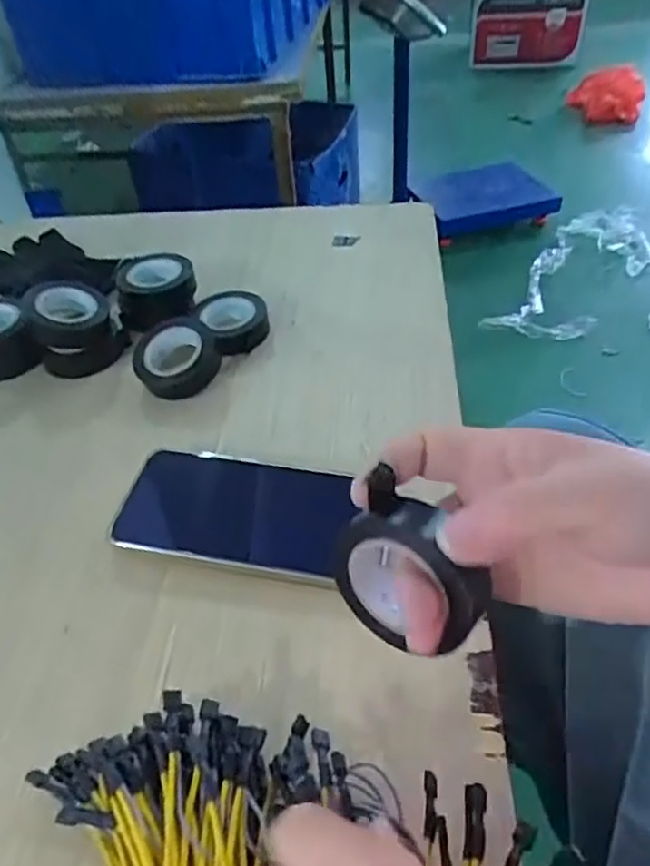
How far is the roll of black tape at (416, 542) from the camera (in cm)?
26.2
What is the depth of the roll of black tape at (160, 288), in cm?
55.7
